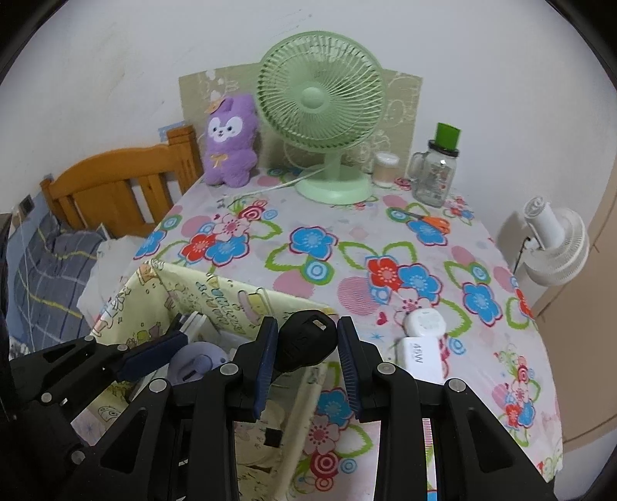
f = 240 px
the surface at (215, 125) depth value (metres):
0.44
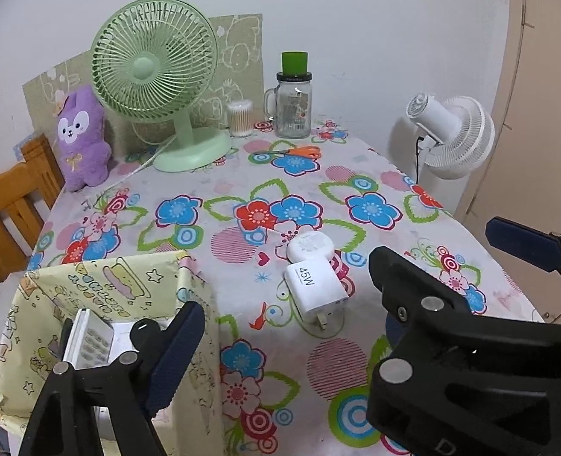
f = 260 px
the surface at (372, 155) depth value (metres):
0.49
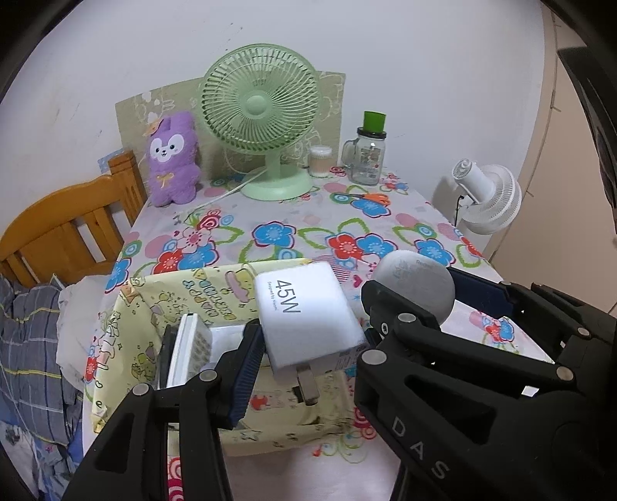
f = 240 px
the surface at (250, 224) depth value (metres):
0.43
